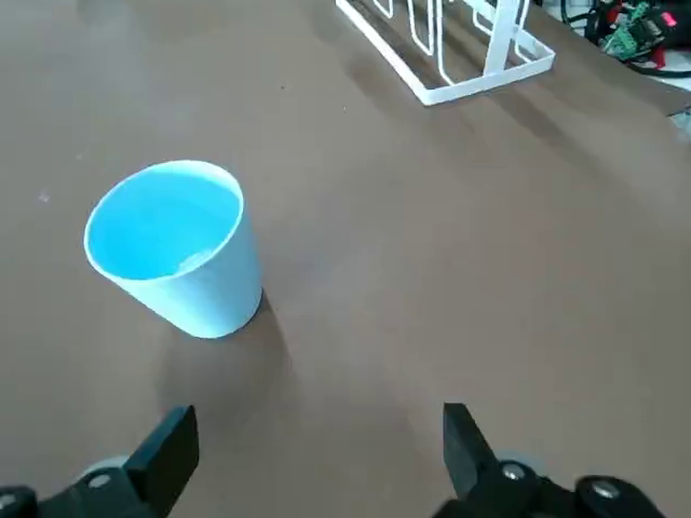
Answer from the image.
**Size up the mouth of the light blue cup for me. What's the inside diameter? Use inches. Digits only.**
2.7

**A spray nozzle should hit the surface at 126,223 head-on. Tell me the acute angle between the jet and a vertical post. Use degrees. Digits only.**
84

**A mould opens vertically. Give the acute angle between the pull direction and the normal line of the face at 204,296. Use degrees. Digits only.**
82

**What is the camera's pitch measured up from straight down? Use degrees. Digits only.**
35

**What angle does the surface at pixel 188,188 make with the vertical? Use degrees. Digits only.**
4

